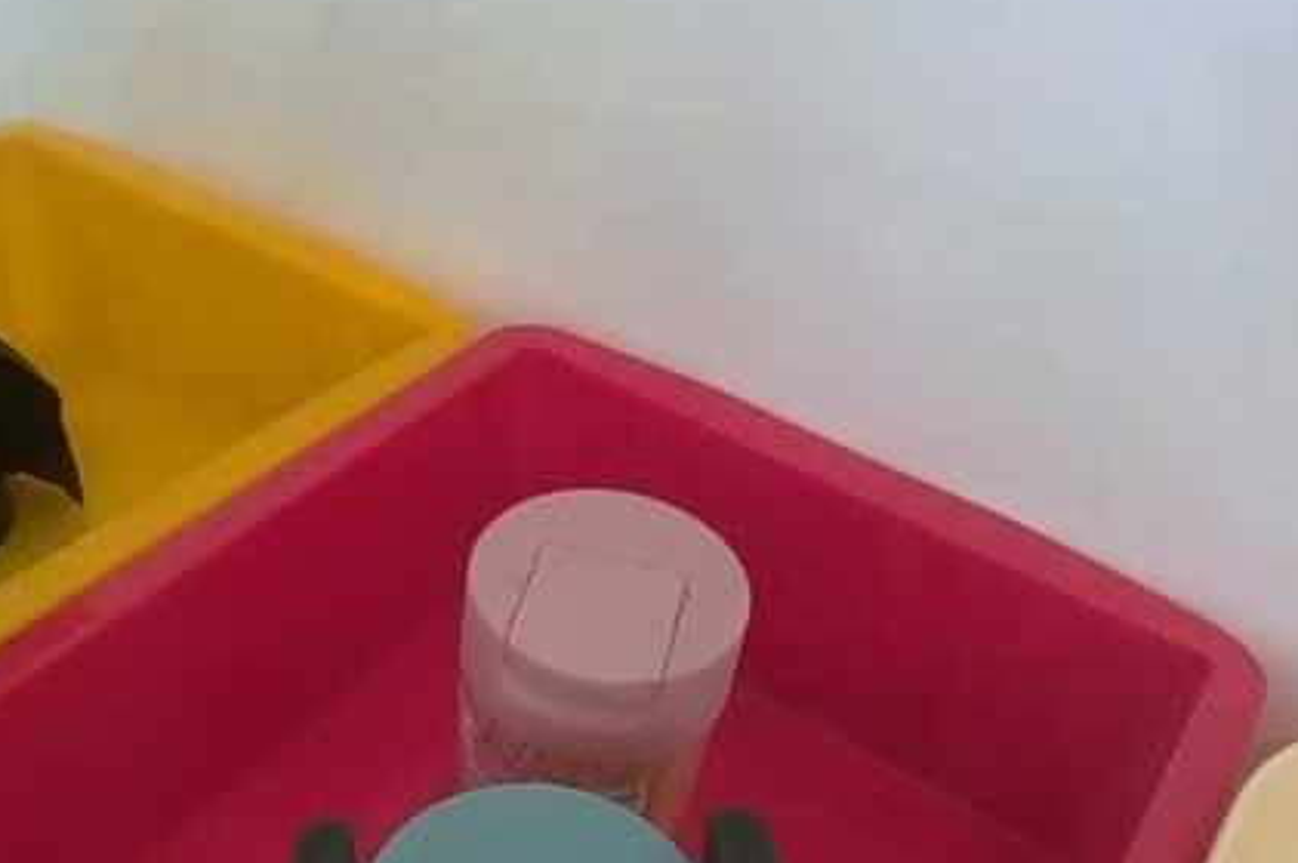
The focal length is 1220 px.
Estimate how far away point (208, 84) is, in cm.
34.1
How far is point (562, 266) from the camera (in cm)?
29.7
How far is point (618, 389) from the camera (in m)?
0.278
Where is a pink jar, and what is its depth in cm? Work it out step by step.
Position in the image: (605, 596)
Endpoints: (466, 623), (731, 678)
Apparent span = √((731 - 466)² + (678 - 623)²) = 271 px
Actual span ≈ 4.5 cm
Depth = focal length · actual span / apparent span = 1220 · 4.5 / 271 = 20.3 cm
